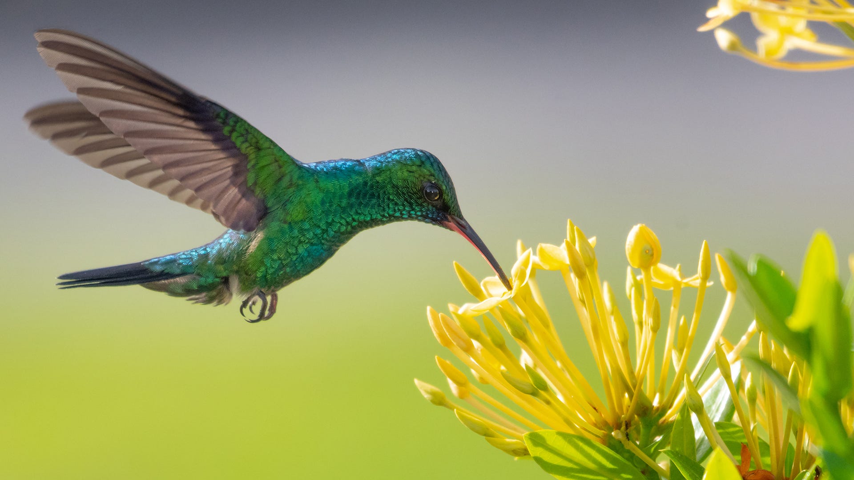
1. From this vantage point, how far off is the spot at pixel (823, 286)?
11.1 cm
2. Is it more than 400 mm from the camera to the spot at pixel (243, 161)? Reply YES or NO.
NO
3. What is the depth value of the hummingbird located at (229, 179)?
22.0 cm
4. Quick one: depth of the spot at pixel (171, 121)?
20.9 cm
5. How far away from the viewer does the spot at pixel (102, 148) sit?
22.3 cm
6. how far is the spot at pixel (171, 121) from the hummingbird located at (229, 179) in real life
1.7 cm
